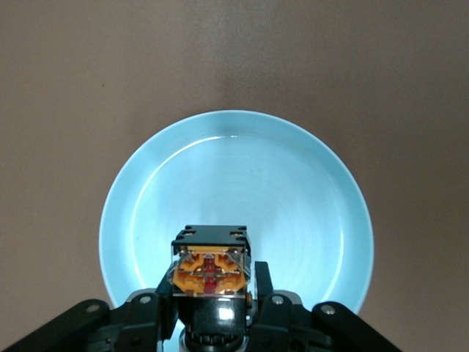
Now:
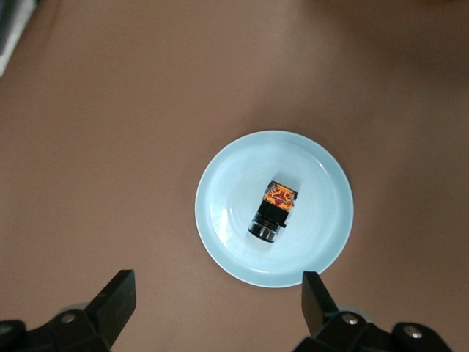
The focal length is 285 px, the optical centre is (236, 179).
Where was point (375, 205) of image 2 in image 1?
[391, 165]
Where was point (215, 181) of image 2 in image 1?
[128, 239]
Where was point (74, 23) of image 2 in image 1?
out of view
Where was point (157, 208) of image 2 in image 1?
hidden
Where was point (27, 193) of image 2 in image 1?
out of view
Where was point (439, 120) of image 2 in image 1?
out of view
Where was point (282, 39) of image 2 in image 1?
out of view
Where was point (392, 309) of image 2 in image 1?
out of view
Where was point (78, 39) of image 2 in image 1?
out of view
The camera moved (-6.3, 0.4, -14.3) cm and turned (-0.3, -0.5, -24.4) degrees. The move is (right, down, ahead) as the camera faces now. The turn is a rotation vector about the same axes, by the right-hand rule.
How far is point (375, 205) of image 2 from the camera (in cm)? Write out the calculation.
Match in image 1: (391, 165)
Lens distortion: small
Without the rotation = (391, 165) rotated by (0.3, 0.5, 24.4) degrees = (386, 230)
Shift in y = 230 - 205 = 25 px
Pixels from centre = 230 - 179 = 51 px
Depth = (focal length * move down - pixels from centre * move ahead) / shift = (285 * 0.4 - 51 * (-14.3)) / 25 = (114 - (-729.3)) / 25 = 843.3 / 25 = 33.7 cm
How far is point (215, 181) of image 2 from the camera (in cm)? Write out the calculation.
Match in image 1: (128, 239)
Lens distortion: small
Without the rotation = (128, 239) rotated by (0.3, 0.5, 24.4) degrees = (116, 188)
Shift in x = 116 - 215 = -99 px
Pixels from centre = 116 - 236 = -120 px
Depth = (focal length * move right - pixels from centre * move ahead) / shift = (285 * (-6.3) - (-120) * (-14.3)) / (-99) = (-1795.5 - 1716) / (-99) = -3511.5 / (-99) = 35.5 cm
